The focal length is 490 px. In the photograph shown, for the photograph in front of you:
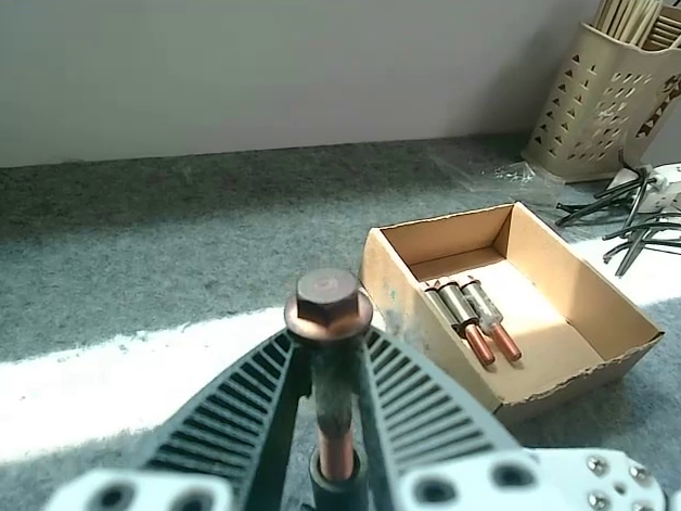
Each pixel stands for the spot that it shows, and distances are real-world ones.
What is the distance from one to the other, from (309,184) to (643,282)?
1.060 ft

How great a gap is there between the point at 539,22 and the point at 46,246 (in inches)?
20.85

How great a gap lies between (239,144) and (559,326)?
33.6 cm

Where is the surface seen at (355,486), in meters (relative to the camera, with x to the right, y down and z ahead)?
(0.004, 0.068, 0.145)

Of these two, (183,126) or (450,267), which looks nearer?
(450,267)

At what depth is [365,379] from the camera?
10.6 cm

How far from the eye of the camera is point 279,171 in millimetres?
480

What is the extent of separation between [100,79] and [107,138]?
5.3cm

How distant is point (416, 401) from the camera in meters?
0.10

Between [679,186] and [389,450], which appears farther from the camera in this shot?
[679,186]

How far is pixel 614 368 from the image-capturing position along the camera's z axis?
0.32 m

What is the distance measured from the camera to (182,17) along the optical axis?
15.46 inches

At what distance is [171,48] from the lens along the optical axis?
1.329 ft

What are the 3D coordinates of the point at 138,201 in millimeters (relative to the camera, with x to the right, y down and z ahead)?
(-168, -45, 410)

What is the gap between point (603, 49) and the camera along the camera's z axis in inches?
18.08

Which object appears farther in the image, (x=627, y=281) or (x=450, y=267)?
(x=627, y=281)

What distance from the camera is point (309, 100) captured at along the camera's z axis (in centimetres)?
49.0

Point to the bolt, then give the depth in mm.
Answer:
(329, 304), 112 mm
